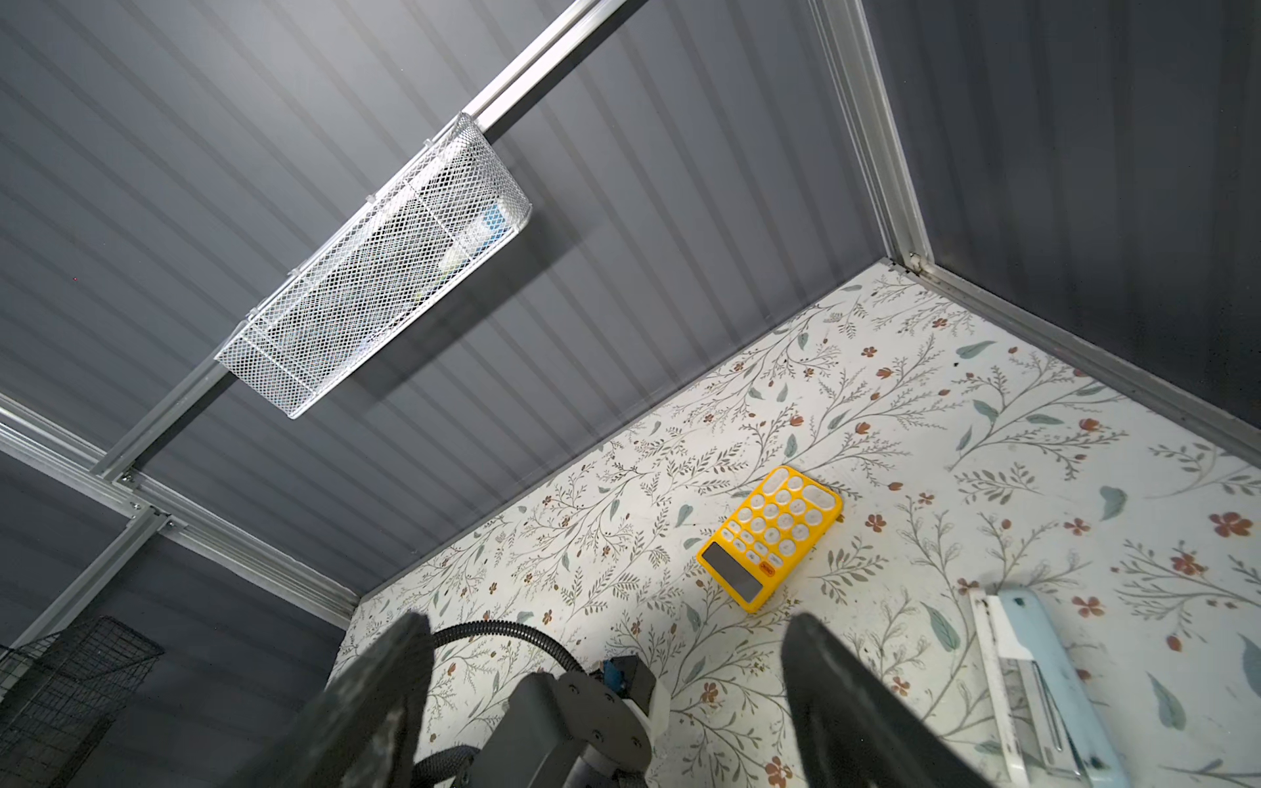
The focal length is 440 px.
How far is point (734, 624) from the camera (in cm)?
42.4
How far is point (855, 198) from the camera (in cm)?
60.7
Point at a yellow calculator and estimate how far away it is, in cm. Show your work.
Pixel: (764, 540)
Edges: (721, 587), (817, 482)
Size in the image = sqrt((817 - 721)^2 + (587 - 482)^2) = 142 px
Real size: about 14.1 cm
Depth = focal length * real size / size in the image = 440 * 14.1 / 142 = 43.7 cm
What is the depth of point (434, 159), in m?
0.47
